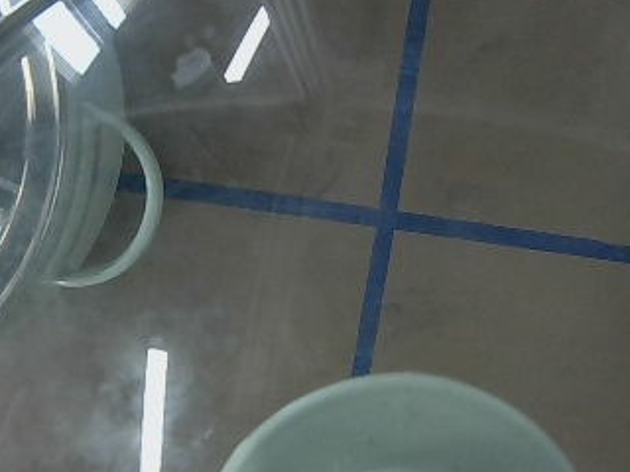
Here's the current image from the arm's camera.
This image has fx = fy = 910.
A string stretched from the surface at (113, 32) to the surface at (428, 89) would measure 244 millimetres.
A string stretched from the surface at (567, 280) to the surface at (162, 24) would measure 338 millimetres.
A string stretched from the surface at (339, 301) to the surface at (12, 24) would measure 308 millimetres.
